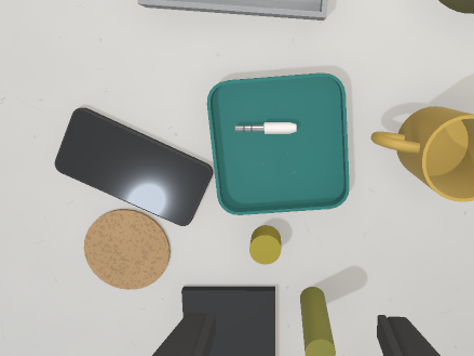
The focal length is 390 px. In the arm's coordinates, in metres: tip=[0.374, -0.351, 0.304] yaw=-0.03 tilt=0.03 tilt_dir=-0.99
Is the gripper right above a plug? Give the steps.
Plug: pixel (269, 128)
Where the gripper would land: (283, 139)
Offset right in the picture ~ -0.014 m
Offset up in the picture ~ 0.014 m
Picture right, in the arm's axes = (cos(yaw), sin(yaw)) = (cos(-0.03), sin(-0.03)) = (1.000, -0.030)
Picture up, in the arm's axes = (-sin(yaw), cos(yaw)) = (0.030, 1.000)
Move = offset right * picture right + offset up * picture up = -0.014 * (1.000, -0.030) + 0.014 * (0.030, 1.000) = (-0.014, 0.014) m
Goal = tip + move = (0.374, -0.351) + (-0.014, 0.014) = (0.360, -0.337) m
Length of the move = sqrt((-0.014)**2 + 0.014**2) = 0.01980 m
Lined up (within 0.02 m)? 0.01980 < 0.02, so yes
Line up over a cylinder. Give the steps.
Cylinder: pixel (265, 245)
Where the gripper would land: (283, 139)
Offset right in the picture ~ -0.019 m
Offset up in the picture ~ -0.107 m
Picture right, in the arm's axes = (cos(yaw), sin(yaw)) = (cos(-0.03), sin(-0.03)) = (1.000, -0.030)
Picture up, in the arm's axes = (-sin(yaw), cos(yaw)) = (0.030, 1.000)
Move = offset right * picture right + offset up * picture up = -0.019 * (1.000, -0.030) + (-0.107) * (0.030, 1.000) = (-0.022, -0.106) m
Goal = tip + move = (0.374, -0.351) + (-0.022, -0.106) = (0.352, -0.457) m
Length of the move = sqrt((-0.022)**2 + (-0.106)**2) = 0.108 m
Already lined up (within 0.02 m)? 0.108 >= 0.02, so no
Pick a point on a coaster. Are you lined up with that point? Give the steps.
Coaster: pixel (126, 249)
Where the gripper would land: (283, 139)
Offset right in the picture ~ -0.171 m
Offset up in the picture ~ -0.124 m
Picture right, in the arm's axes = (cos(yaw), sin(yaw)) = (cos(-0.03), sin(-0.03)) = (1.000, -0.030)
Picture up, in the arm's axes = (-sin(yaw), cos(yaw)) = (0.030, 1.000)
Move = offset right * picture right + offset up * picture up = -0.171 * (1.000, -0.030) + (-0.124) * (0.030, 1.000) = (-0.175, -0.119) m
Goal = tip + move = (0.374, -0.351) + (-0.175, -0.119) = (0.199, -0.470) m
Length of the move = sqrt((-0.175)**2 + (-0.119)**2) = 0.212 m
Lined up (within 0.02 m)? 0.212 >= 0.02, so no
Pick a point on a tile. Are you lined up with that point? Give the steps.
Tile: pixel (237, 317)
Where the gripper would land: (283, 139)
Offset right in the picture ~ -0.050 m
Offset up in the picture ~ -0.203 m
Picture right, in the arm's axes = (cos(yaw), sin(yaw)) = (cos(-0.03), sin(-0.03)) = (1.000, -0.030)
Picture up, in the arm's axes = (-sin(yaw), cos(yaw)) = (0.030, 1.000)
Move = offset right * picture right + offset up * picture up = -0.050 * (1.000, -0.030) + (-0.203) * (0.030, 1.000) = (-0.056, -0.202) m
Goal = tip + move = (0.374, -0.351) + (-0.056, -0.202) = (0.318, -0.553) m
Length of the move = sqrt((-0.056)**2 + (-0.202)**2) = 0.210 m
Lined up (within 0.02 m)? 0.210 >= 0.02, so no
